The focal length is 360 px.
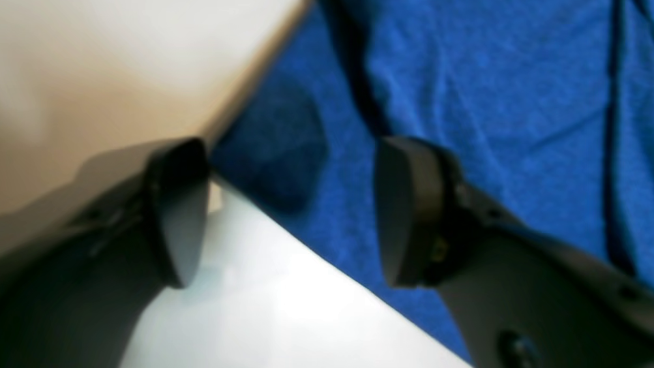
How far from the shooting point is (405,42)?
143mm

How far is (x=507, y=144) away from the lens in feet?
0.60

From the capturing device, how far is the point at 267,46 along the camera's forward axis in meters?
0.12

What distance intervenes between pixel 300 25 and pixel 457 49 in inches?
3.18

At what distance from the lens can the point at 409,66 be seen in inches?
5.75

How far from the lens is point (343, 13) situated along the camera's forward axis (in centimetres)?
13.1

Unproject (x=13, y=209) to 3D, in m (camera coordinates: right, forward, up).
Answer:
(-0.085, 0.088, -0.007)

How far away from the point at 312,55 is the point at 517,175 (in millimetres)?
127

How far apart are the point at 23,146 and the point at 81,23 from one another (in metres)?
0.04

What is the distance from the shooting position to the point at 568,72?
20.1 centimetres

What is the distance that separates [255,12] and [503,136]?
0.431 feet

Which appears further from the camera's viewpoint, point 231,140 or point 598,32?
point 598,32

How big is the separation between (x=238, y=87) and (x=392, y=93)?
0.06 m

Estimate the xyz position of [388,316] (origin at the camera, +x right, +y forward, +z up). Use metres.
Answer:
(0.026, 0.155, -0.057)

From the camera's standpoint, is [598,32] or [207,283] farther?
[598,32]

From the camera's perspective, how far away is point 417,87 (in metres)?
0.15

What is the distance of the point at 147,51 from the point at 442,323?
0.16 m

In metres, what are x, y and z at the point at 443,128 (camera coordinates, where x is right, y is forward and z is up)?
(0.051, 0.160, 0.024)

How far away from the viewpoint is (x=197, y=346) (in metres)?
0.12

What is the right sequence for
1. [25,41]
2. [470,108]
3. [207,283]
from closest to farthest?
[25,41] → [207,283] → [470,108]

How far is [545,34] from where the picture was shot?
18.9 centimetres

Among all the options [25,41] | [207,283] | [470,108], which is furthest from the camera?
[470,108]
